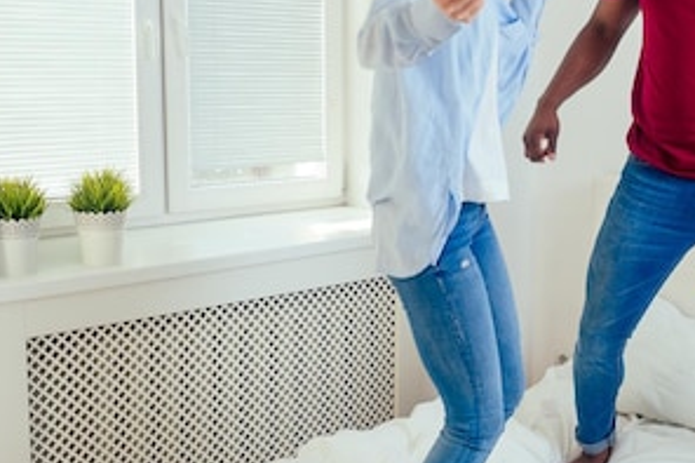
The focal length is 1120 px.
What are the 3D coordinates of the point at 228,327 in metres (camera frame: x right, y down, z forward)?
(-0.27, 0.22, 2.59)

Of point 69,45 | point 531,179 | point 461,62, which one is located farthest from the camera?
point 531,179

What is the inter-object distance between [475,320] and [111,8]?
143cm

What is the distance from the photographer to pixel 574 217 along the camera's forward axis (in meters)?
3.06

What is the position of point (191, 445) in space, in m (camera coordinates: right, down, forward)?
(-0.35, 0.48, 2.57)

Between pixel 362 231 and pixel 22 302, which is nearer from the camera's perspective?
pixel 22 302

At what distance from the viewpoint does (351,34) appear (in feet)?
10.1

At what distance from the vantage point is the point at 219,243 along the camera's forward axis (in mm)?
2658

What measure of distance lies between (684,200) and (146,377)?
3.98 ft

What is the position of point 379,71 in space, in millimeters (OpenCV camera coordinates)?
(47, -235, 1641)

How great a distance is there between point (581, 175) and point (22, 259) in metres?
1.49

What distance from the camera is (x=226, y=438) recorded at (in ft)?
8.62

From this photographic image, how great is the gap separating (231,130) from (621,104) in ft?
3.36

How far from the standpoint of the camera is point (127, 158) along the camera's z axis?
2.75 m

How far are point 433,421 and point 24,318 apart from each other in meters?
0.85

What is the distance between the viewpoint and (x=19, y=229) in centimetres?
230

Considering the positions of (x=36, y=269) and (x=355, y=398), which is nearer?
(x=36, y=269)

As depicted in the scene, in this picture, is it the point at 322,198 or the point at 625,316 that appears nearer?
the point at 625,316

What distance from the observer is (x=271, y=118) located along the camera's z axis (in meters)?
2.99

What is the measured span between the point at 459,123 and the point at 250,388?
1.21 metres

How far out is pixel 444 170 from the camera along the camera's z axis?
5.36 ft

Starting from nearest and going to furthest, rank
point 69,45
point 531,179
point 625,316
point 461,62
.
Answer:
point 461,62
point 625,316
point 69,45
point 531,179

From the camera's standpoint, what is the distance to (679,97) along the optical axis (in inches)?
78.9
